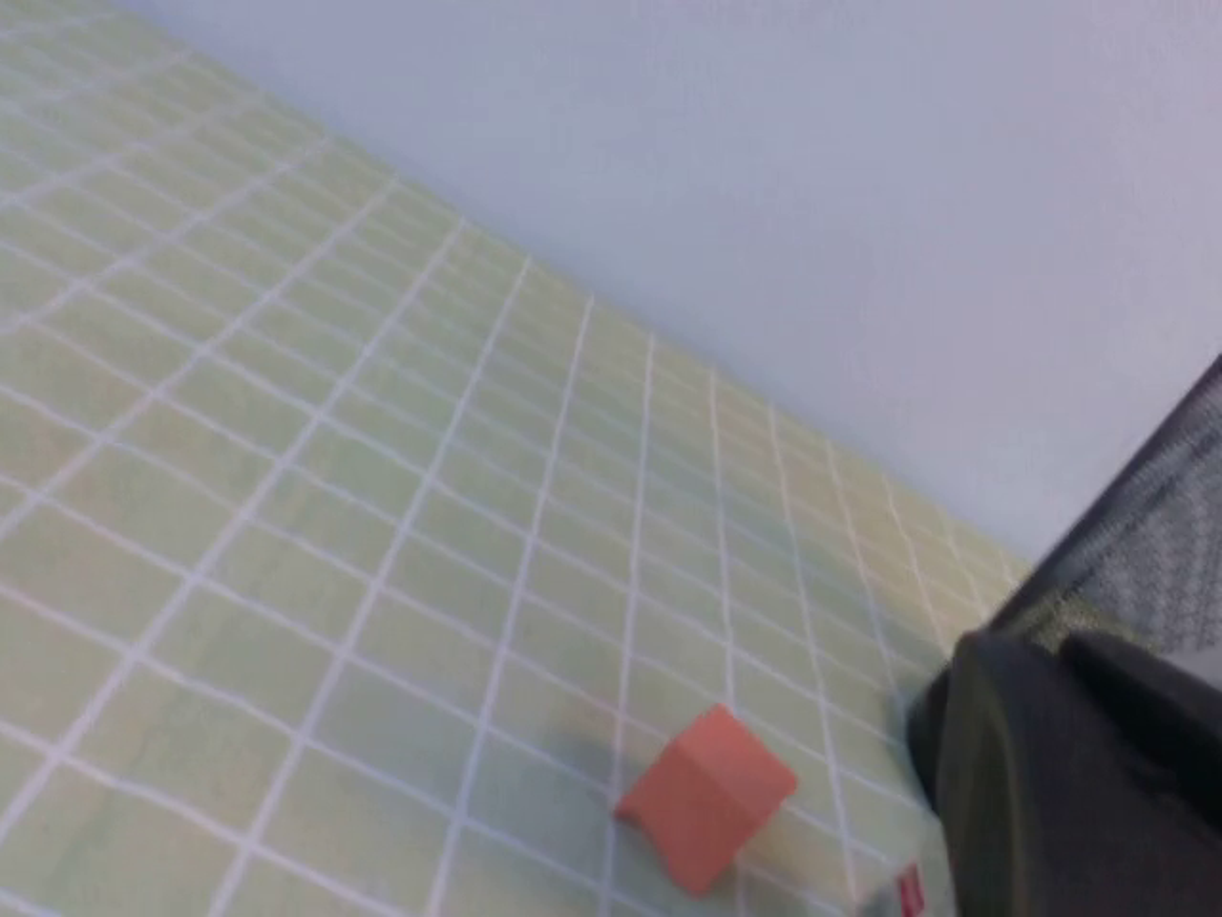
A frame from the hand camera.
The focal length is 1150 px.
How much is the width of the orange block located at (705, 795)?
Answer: Just about 4.7 cm.
